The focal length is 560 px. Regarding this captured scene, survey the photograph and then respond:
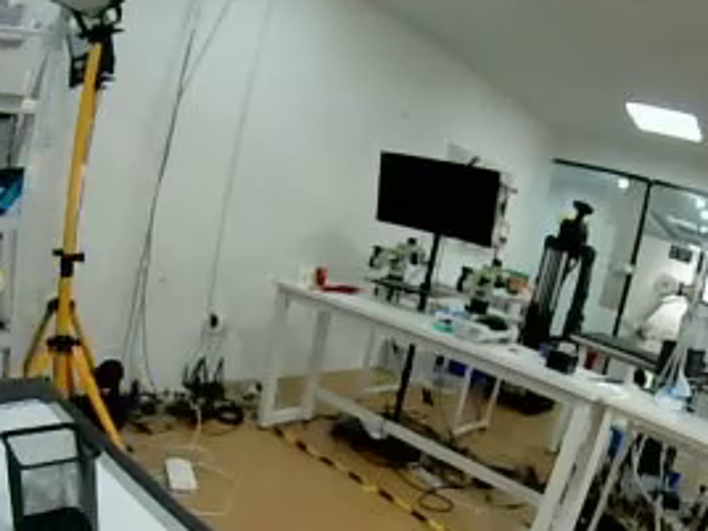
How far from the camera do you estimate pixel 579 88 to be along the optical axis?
434.3 cm

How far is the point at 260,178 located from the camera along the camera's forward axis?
3.17 metres

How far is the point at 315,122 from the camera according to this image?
3413 mm

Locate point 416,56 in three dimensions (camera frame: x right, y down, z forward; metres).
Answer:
(0.448, -1.613, 4.022)

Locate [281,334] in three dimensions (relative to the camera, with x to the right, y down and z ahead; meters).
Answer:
(-0.362, 0.337, 2.751)

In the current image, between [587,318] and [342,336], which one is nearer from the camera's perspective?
[342,336]

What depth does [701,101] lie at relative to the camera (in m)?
3.59

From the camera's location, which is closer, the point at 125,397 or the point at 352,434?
the point at 125,397

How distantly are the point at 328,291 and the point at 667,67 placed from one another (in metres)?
2.88

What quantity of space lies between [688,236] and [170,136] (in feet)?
16.00

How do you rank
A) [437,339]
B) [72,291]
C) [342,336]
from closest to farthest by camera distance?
1. [437,339]
2. [72,291]
3. [342,336]

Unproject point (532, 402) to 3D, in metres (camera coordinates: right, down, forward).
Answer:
(1.394, 1.023, 4.083)

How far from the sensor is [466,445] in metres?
3.05

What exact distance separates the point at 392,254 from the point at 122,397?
166.9 cm

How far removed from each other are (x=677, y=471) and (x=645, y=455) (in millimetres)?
273

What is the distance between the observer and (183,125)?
274.8 centimetres

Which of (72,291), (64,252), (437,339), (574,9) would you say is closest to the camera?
(64,252)

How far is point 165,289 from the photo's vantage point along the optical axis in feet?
9.20

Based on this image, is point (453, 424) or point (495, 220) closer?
point (495, 220)

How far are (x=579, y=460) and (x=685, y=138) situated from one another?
4.12 metres

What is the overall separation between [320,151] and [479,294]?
4.360 feet

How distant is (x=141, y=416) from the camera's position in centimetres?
256.0

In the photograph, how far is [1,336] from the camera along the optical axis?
1732mm
